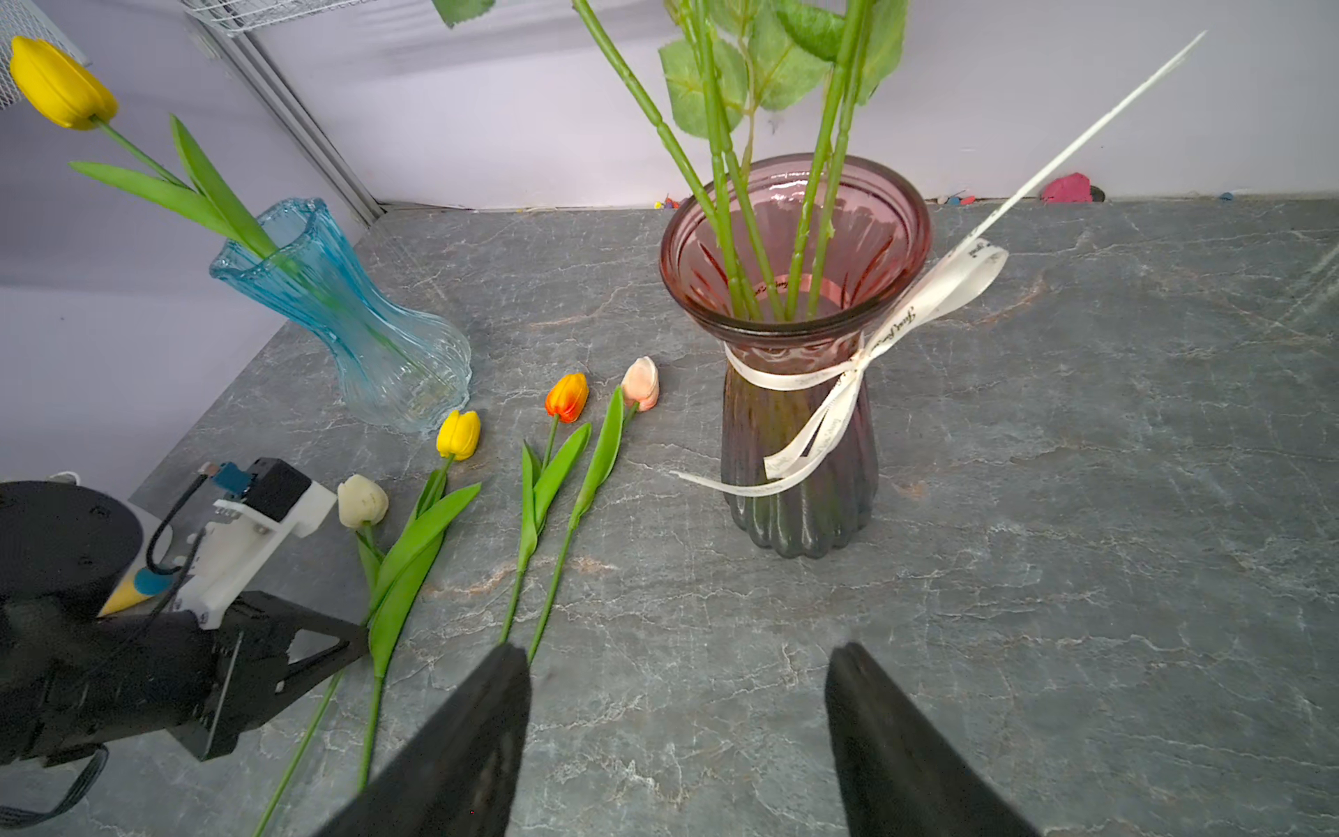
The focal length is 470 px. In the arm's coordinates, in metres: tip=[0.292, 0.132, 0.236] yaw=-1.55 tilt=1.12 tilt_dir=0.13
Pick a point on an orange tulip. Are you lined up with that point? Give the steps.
Orange tulip: at (565, 402)
Going straight down, the gripper lands at: (761, 744)
Gap right in the image ≈ -0.146 m
Gap up in the image ≈ 0.235 m
Image right, in the arm's axes = (cos(yaw), sin(yaw)) = (cos(-1.55), sin(-1.55)) = (0.021, -1.000)
Image up, in the arm's axes = (-sin(yaw), cos(yaw)) = (1.000, 0.021)
Move = gap right * image right + gap up * image up = -0.146 * (0.021, -1.000) + 0.235 * (1.000, 0.021) = (0.232, 0.151) m
Goal = tip + move = (0.292, 0.132) + (0.232, 0.151) = (0.524, 0.283) m
Length of the move = sqrt(0.232^2 + 0.151^2) = 0.277 m
Lined up (within 0.02 m)? 0.277 >= 0.02, so no
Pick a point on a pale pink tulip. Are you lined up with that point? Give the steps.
Pale pink tulip: at (644, 376)
Going straight down, the gripper lands at: (761, 744)
Gap right in the image ≈ -0.073 m
Gap up in the image ≈ 0.248 m
Image right, in the arm's axes = (cos(yaw), sin(yaw)) = (cos(-1.55), sin(-1.55)) = (0.021, -1.000)
Image up, in the arm's axes = (-sin(yaw), cos(yaw)) = (1.000, 0.021)
Move = gap right * image right + gap up * image up = -0.073 * (0.021, -1.000) + 0.248 * (1.000, 0.021) = (0.246, 0.078) m
Goal = tip + move = (0.292, 0.132) + (0.246, 0.078) = (0.538, 0.210) m
Length of the move = sqrt(0.246^2 + 0.078^2) = 0.258 m
Lined up (within 0.02 m)? 0.258 >= 0.02, so no
